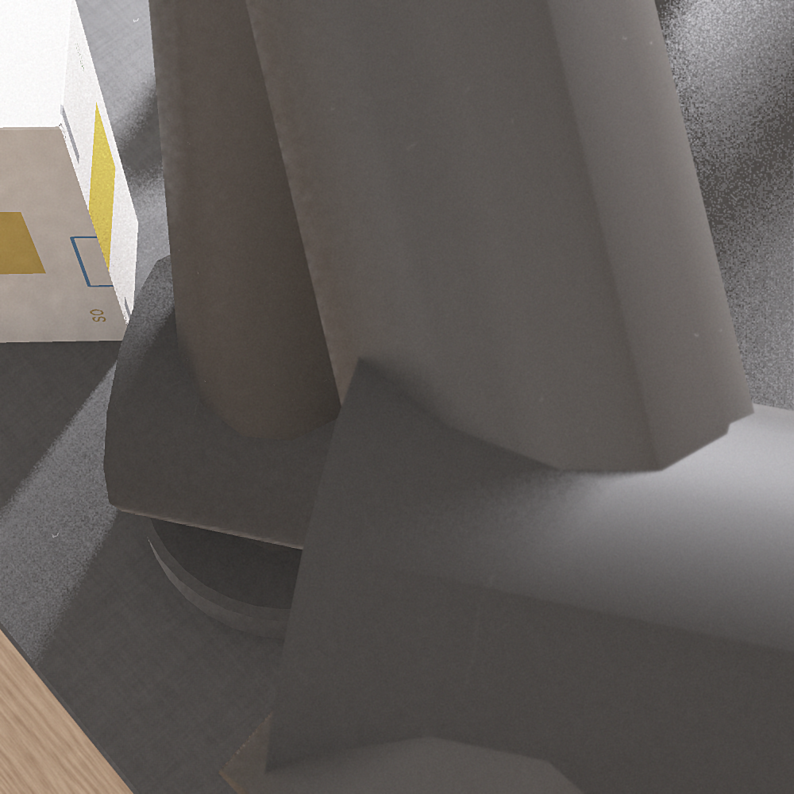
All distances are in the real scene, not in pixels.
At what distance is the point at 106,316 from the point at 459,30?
0.449m

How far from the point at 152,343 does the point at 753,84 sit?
37.5cm

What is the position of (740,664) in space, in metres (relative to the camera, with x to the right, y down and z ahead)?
(0.058, 0.045, 0.261)

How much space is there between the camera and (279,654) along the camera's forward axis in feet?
2.173

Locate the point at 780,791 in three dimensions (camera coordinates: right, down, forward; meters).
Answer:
(0.064, 0.066, 0.260)

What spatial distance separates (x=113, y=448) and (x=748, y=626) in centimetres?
35.1

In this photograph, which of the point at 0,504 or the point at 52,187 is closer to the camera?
the point at 52,187

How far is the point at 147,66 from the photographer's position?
78.9cm

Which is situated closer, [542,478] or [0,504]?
[542,478]

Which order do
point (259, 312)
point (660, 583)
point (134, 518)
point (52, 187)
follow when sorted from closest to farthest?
point (660, 583)
point (259, 312)
point (52, 187)
point (134, 518)

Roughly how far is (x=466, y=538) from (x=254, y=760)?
0.058 meters

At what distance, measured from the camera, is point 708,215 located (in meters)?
0.754

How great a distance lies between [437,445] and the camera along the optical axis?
10.86 inches

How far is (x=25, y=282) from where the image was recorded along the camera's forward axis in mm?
671

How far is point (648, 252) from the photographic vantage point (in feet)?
0.927

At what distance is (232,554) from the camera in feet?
2.113

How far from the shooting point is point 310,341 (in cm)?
51.9

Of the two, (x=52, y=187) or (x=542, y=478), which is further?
(x=52, y=187)

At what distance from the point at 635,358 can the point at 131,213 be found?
0.489 metres

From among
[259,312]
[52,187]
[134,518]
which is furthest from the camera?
[134,518]

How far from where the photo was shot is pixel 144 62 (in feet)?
2.593

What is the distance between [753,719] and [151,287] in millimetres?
366

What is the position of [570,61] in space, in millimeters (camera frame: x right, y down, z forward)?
(31, -61, 279)
